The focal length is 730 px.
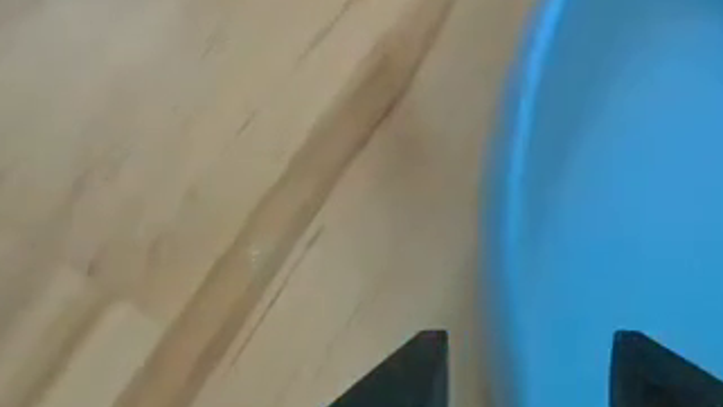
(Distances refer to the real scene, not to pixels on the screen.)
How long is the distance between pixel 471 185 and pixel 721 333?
0.099 meters

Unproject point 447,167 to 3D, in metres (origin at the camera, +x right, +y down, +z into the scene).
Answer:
(0.018, -0.007, 0.153)

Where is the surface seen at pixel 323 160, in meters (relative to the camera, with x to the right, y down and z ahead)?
(-0.006, -0.008, 0.138)

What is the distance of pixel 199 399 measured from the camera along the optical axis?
12.6 cm

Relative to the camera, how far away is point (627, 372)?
9.0cm

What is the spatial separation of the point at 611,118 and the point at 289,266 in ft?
0.295

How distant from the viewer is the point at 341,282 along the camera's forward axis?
5.51 inches

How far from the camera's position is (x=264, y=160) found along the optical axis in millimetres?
132

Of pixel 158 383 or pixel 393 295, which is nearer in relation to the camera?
pixel 158 383

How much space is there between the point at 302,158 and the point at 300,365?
3.8cm

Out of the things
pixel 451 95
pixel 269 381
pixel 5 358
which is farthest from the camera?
pixel 451 95

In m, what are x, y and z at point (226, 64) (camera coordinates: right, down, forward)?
(-0.022, -0.023, 0.129)

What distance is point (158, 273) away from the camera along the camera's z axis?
12.3cm

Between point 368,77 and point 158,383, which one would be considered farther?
point 368,77

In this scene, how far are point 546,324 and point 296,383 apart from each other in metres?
0.059

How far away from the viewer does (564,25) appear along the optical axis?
15.7 cm

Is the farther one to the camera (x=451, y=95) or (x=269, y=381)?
(x=451, y=95)

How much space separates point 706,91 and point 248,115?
133 millimetres

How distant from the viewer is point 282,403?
13.4 cm

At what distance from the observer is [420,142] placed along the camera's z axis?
5.88 inches

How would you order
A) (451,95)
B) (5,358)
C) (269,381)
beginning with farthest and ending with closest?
(451,95) → (269,381) → (5,358)

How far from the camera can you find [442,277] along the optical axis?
0.500ft

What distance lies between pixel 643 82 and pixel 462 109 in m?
0.057
